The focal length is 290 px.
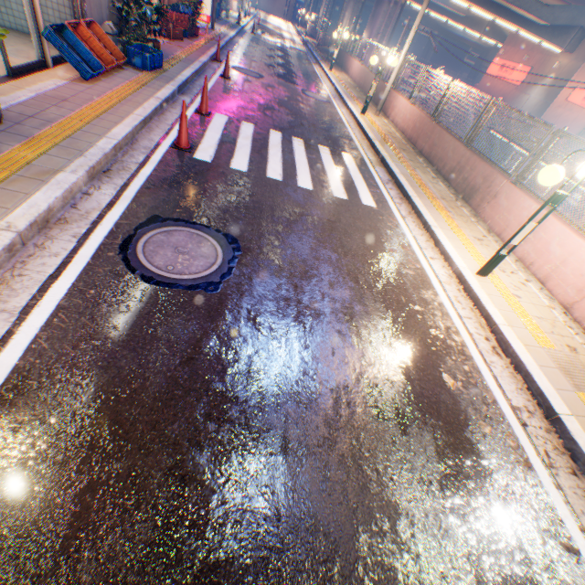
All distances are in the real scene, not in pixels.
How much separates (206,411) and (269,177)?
5.02 metres

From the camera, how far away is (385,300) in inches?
173

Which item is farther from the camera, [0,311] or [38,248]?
[38,248]

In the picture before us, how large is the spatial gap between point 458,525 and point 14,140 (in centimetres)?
692

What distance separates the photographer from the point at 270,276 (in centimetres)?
402

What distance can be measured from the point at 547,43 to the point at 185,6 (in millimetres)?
29926

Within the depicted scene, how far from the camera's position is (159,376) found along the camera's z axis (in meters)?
2.64

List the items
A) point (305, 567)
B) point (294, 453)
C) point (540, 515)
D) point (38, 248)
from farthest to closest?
point (38, 248) → point (540, 515) → point (294, 453) → point (305, 567)

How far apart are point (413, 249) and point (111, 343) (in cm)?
534

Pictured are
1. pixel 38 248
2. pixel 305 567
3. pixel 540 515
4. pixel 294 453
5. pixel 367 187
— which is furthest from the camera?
pixel 367 187

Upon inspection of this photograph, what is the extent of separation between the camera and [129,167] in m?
4.84

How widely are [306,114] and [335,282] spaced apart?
9195 millimetres

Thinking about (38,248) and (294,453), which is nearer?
(294,453)

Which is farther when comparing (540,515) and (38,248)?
(38,248)

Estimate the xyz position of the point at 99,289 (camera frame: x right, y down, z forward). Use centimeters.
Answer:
(-204, -3, 308)

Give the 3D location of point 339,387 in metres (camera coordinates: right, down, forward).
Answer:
(0.50, 1.01, 3.12)

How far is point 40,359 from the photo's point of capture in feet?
8.03

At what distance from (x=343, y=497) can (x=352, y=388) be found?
102cm

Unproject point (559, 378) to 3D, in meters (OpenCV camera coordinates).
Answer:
(3.64, 1.18, 3.98)

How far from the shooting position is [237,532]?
205 cm

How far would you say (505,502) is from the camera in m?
2.77

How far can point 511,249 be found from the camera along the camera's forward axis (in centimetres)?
500

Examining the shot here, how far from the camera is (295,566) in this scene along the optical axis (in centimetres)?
202
